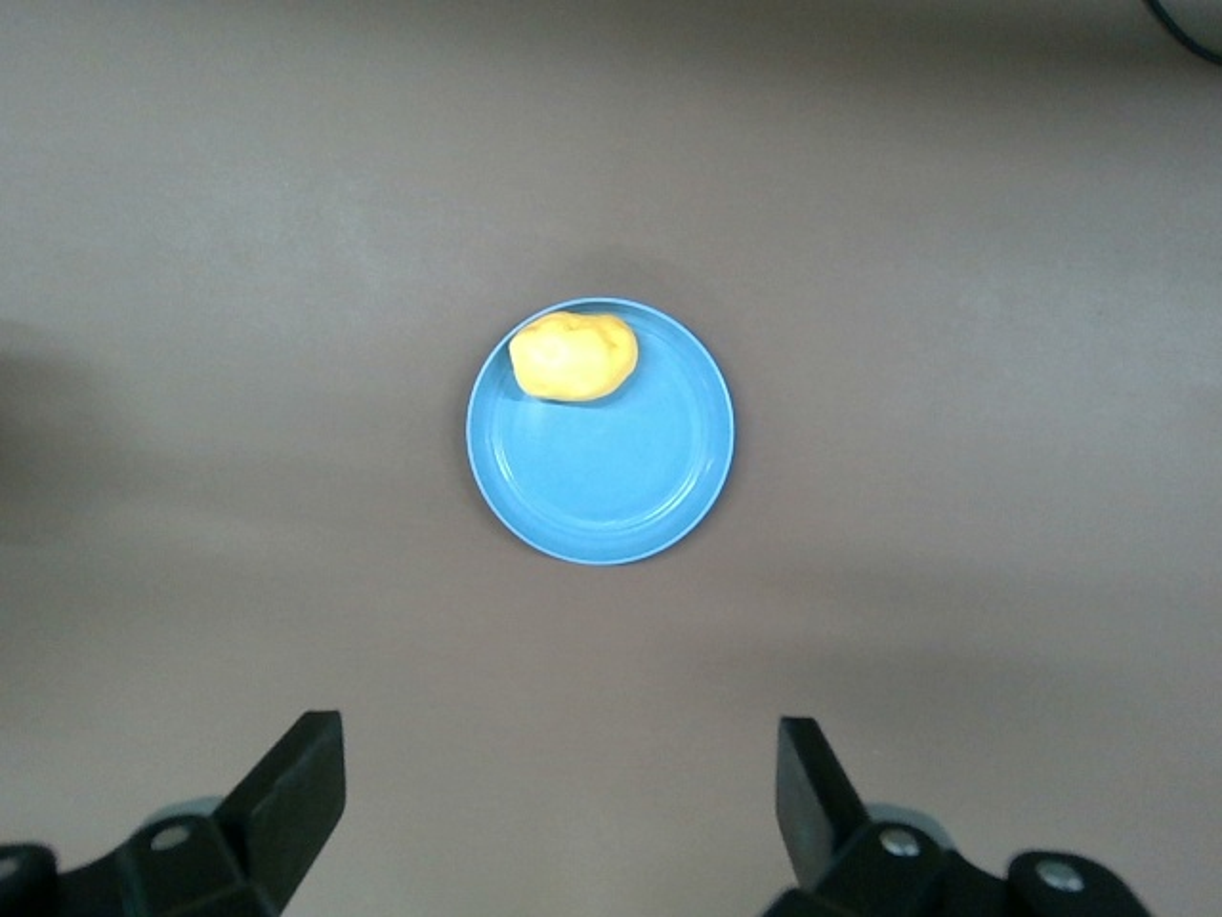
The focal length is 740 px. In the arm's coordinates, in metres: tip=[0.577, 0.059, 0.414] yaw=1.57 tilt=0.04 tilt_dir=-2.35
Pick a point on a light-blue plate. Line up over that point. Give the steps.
Light-blue plate: pixel (600, 482)
Where the gripper would land: (610, 491)
Offset right in the image ≈ -0.008 m
Offset up in the image ≈ 0.007 m
Image right, in the arm's axes = (cos(yaw), sin(yaw)) = (cos(1.57), sin(1.57)) = (0.001, 1.000)
Image up, in the arm's axes = (-sin(yaw), cos(yaw)) = (-1.000, 0.001)
Move = offset right * image right + offset up * image up = -0.008 * (0.001, 1.000) + 0.007 * (-1.000, 0.001) = (-0.007, -0.008) m
Goal = tip + move = (0.577, 0.059) + (-0.007, -0.008) = (0.570, 0.051) m
Distance to move = sqrt((-0.007)^2 + (-0.008)^2) = 0.011 m
Already lined up (within 0.02 m)? 0.011 < 0.02, so yes
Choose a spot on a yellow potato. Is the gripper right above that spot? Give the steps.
Yellow potato: pixel (569, 354)
Where the gripper would land: (610, 491)
Offset right in the image ≈ -0.025 m
Offset up in the image ≈ 0.101 m
Image right, in the arm's axes = (cos(yaw), sin(yaw)) = (cos(1.57), sin(1.57)) = (0.001, 1.000)
Image up, in the arm's axes = (-sin(yaw), cos(yaw)) = (-1.000, 0.001)
Move = offset right * image right + offset up * image up = -0.025 * (0.001, 1.000) + 0.101 * (-1.000, 0.001) = (-0.101, -0.025) m
Goal = tip + move = (0.577, 0.059) + (-0.101, -0.025) = (0.476, 0.034) m
Distance to move = sqrt((-0.101)^2 + (-0.025)^2) = 0.104 m
Lined up (within 0.02 m)? 0.104 >= 0.02, so no
